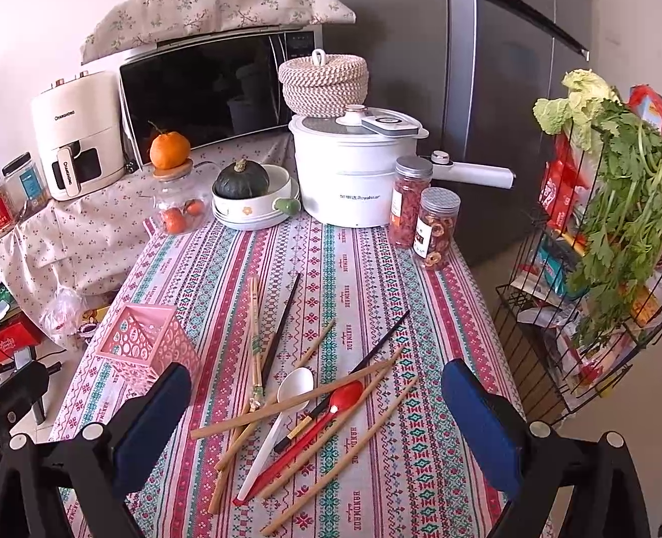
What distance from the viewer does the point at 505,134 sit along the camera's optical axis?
0.637 meters

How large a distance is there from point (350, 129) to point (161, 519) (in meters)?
0.590

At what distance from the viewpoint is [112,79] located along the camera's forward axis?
0.505m

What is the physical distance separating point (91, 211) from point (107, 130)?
0.202 metres

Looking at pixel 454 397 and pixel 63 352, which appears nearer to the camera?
pixel 454 397

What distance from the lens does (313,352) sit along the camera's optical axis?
0.370 meters

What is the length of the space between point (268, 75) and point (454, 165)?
1.497 ft

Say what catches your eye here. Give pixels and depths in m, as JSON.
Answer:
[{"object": "striped tablecloth", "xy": [373, 279], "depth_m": 0.467}, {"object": "white spoon", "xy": [279, 425], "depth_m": 0.285}, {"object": "red spoon", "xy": [322, 423], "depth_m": 0.297}]

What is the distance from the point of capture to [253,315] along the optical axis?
0.406 m

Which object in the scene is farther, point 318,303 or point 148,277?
point 148,277

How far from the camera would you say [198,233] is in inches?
22.39

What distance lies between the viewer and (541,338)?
472 millimetres

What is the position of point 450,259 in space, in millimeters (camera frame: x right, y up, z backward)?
(202, 16, -498)

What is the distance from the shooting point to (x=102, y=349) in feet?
0.816

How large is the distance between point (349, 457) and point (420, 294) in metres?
0.255

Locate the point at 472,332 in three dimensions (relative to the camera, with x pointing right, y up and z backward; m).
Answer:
(0.191, -0.083, -0.380)

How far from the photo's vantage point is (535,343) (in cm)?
47.2

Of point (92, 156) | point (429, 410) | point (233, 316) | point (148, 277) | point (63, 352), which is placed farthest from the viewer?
point (63, 352)
